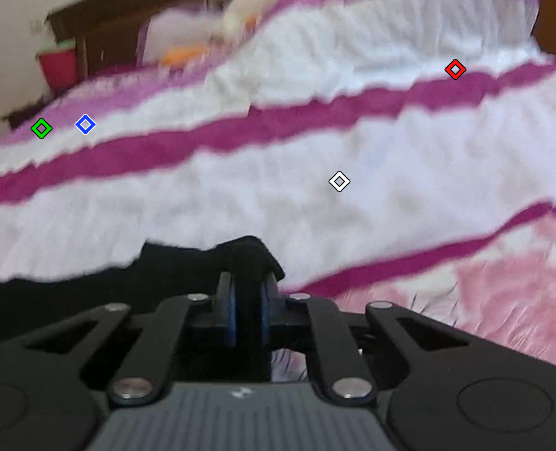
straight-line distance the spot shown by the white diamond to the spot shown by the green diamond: 103 centimetres
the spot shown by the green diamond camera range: 94 centimetres
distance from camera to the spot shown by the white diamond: 29 centimetres
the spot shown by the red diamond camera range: 57 centimetres
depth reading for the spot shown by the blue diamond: 80 centimetres
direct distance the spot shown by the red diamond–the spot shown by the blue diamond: 82 centimetres
